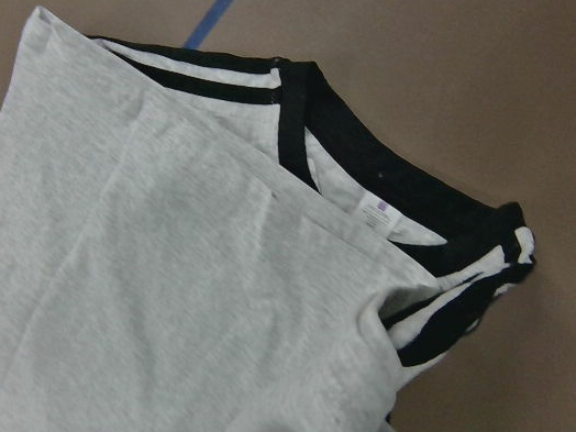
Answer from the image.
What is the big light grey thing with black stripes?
A shirt
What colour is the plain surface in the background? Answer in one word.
Brown
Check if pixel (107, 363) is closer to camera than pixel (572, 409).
no
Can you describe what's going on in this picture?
A light grey shirt with a black collar and black stripes along the shoulders lies partly folded over itself on a plain brown surface. A small white label shows inside the neck, and a short strip of blue line is visible near the top of the photo.
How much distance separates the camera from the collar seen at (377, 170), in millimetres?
315 mm
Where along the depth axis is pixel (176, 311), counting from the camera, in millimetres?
348 mm
